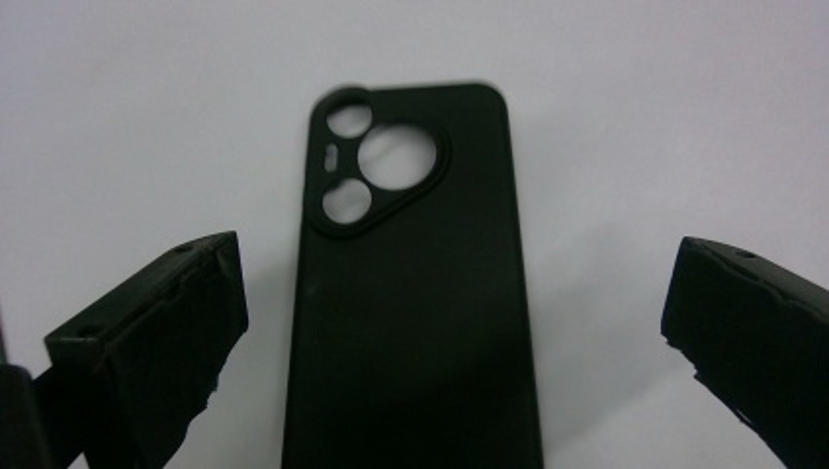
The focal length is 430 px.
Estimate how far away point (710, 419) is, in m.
0.128
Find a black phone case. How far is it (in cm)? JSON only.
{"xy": [413, 382], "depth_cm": 13.2}
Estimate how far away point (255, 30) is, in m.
0.199
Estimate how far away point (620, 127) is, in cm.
16.5
